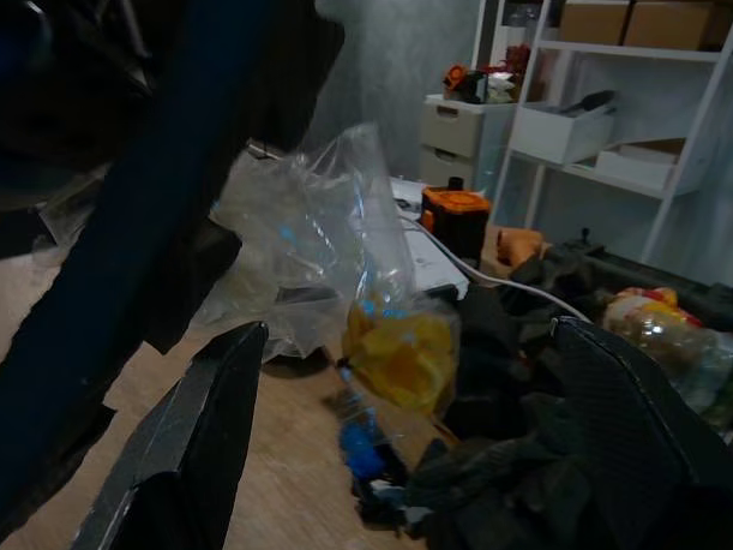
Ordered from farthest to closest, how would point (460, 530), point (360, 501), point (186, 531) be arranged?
point (360, 501) > point (460, 530) > point (186, 531)

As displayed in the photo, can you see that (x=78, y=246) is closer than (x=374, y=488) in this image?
Yes

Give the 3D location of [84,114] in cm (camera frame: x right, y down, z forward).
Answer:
(-6.2, -3.5, 10.5)

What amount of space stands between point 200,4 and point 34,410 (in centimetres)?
7.8

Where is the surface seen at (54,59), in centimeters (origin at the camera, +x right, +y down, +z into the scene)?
(-6.2, -4.3, 9.6)

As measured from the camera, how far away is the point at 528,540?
0.200 metres

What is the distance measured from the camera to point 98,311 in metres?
0.087

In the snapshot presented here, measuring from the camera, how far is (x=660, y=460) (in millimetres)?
68

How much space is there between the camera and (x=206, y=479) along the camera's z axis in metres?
0.072

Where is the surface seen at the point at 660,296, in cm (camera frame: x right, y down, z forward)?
(23.4, 1.7, 37.9)

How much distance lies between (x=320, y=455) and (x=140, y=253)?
0.851 ft

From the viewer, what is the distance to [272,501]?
0.931ft

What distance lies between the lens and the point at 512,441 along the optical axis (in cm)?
24.3

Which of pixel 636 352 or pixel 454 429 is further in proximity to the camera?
pixel 454 429

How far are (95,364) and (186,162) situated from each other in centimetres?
4.0

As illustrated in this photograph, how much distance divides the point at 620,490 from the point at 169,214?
0.090 metres

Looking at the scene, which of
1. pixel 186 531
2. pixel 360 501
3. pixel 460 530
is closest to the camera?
pixel 186 531

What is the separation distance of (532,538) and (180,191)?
199mm

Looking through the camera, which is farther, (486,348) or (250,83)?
(486,348)

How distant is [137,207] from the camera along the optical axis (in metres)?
0.087

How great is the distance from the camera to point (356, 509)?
11.04 inches

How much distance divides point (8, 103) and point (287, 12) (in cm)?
5.9

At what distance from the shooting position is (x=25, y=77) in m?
0.094
